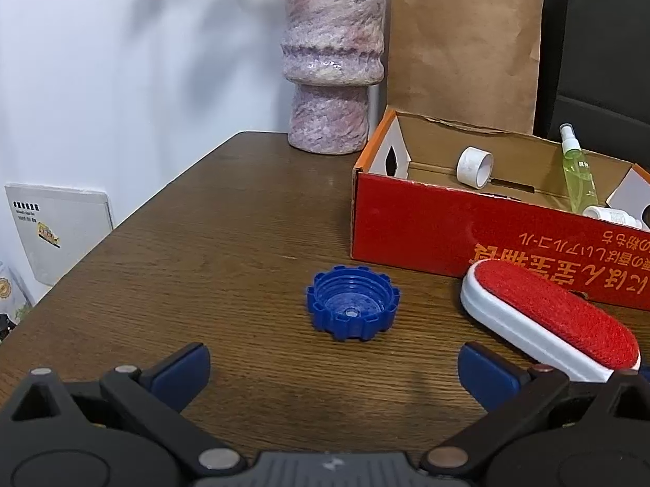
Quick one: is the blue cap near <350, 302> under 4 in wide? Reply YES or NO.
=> YES
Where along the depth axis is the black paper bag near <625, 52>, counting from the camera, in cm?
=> Roughly 34.6 cm from the viewpoint.
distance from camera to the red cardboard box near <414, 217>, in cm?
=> Roughly 25.9 cm from the viewpoint.
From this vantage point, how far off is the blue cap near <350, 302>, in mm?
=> Roughly 233 mm from the viewpoint.
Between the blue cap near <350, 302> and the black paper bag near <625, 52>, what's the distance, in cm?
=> About 47.4 cm.
